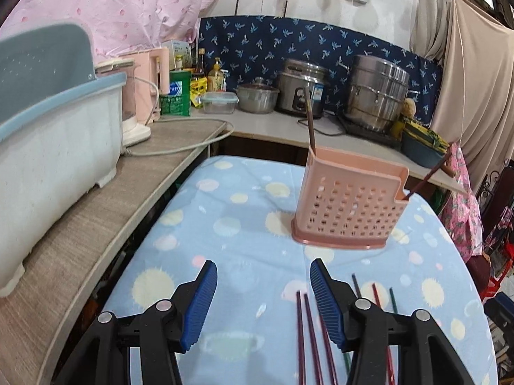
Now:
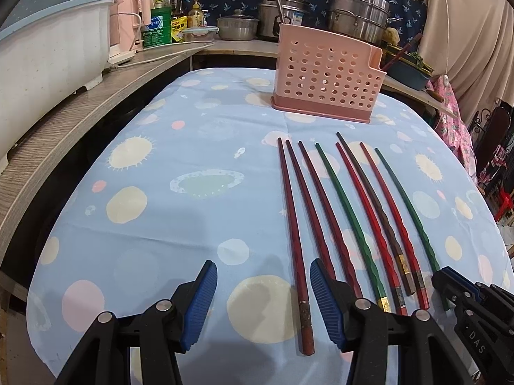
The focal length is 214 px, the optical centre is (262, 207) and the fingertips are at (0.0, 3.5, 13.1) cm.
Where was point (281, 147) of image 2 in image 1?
[299, 304]
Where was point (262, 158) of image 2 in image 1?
[281, 317]
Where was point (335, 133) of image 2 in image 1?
[351, 275]
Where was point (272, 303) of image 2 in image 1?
out of view
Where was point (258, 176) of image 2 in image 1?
[277, 340]
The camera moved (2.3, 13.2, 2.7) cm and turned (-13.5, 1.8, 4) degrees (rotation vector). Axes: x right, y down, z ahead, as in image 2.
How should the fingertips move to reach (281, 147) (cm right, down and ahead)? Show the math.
Match in image 1: (299, 304)
Lens distortion: too large to triangulate
Depth by eye ≈ 25.2 cm
Right of the camera = (x - centre x) · depth / focal length = (281 - 262) · 25.2 / 214 = 2.2 cm
Down from the camera = (y - centre y) · depth / focal length = (147 - 207) · 25.2 / 214 = -7.1 cm
Offset = (right, down, depth) - fingertips = (2.2, -7.1, 25.2) - (0.0, 3.5, 13.1) = (2.2, -10.6, 12.1) cm
Would the fingertips close on that exact spot? no
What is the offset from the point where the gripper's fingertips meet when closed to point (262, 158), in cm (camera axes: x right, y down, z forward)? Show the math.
Match in image 1: (281, 317)
Lens distortion: too large to triangulate
Depth by eye ≈ 24.0 cm
Right of the camera = (x - centre x) · depth / focal length = (262 - 262) · 24.0 / 214 = 0.0 cm
Down from the camera = (y - centre y) · depth / focal length = (158 - 207) · 24.0 / 214 = -5.5 cm
Offset = (right, down, depth) - fingertips = (0.0, -5.5, 24.0) - (0.0, 3.5, 13.1) = (0.0, -9.0, 10.9) cm
Would the fingertips close on that exact spot? no
